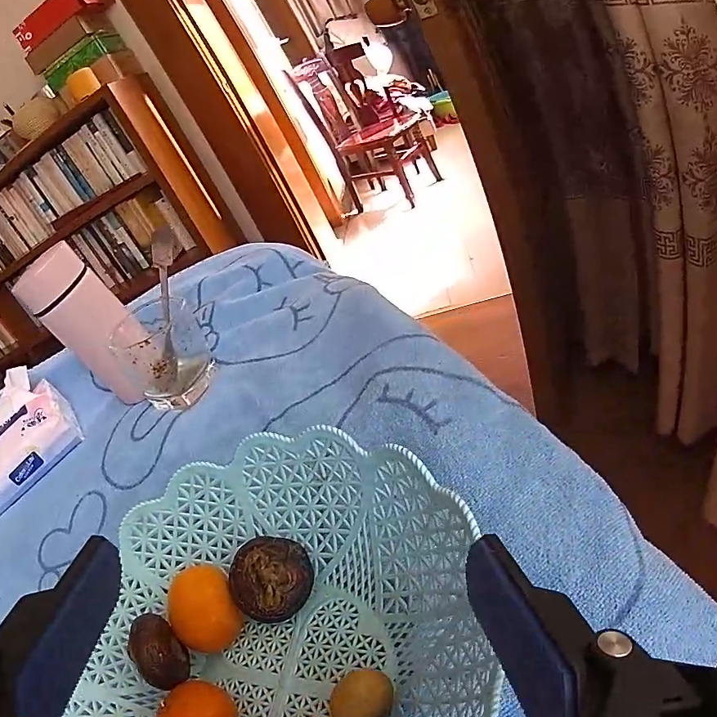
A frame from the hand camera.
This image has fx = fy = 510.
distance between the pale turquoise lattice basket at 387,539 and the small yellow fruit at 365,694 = 7.0 cm.
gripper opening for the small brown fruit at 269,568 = 3.9 cm.
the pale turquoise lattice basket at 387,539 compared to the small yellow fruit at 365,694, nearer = The small yellow fruit.
